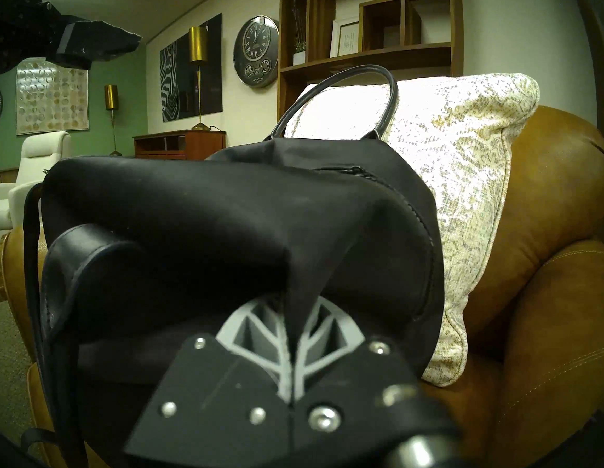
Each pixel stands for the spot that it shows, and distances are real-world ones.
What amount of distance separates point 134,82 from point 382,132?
452.8 cm

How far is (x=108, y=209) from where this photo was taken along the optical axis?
0.102m

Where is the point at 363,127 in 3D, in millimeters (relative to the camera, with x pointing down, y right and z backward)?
(-134, 79, -314)

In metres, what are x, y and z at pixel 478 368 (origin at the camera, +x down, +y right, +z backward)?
(0.190, 0.250, -0.326)

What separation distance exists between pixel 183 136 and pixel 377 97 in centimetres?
271.9

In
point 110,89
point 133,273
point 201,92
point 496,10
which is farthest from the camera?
point 110,89

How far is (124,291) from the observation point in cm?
10.0

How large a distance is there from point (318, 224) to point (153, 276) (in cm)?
7.5

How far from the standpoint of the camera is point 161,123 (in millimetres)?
3379

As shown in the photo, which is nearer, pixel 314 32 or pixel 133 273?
pixel 133 273

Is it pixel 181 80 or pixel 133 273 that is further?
pixel 181 80

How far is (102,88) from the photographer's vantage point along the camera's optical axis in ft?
9.776

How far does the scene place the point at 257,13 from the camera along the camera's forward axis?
75.82 inches

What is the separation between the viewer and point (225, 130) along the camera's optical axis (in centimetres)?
253.4

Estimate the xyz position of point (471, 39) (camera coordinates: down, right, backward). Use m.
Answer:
(-1.036, 0.930, -1.130)

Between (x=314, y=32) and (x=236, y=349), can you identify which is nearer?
(x=236, y=349)

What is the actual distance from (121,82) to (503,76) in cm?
456.9

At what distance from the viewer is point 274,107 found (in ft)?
6.802

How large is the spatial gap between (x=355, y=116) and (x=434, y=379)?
0.349 meters

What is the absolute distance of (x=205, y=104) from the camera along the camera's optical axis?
2.642 metres

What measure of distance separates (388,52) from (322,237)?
59.27 inches

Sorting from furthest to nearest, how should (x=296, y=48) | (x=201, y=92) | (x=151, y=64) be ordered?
(x=151, y=64) → (x=201, y=92) → (x=296, y=48)

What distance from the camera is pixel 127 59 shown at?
121.71 inches
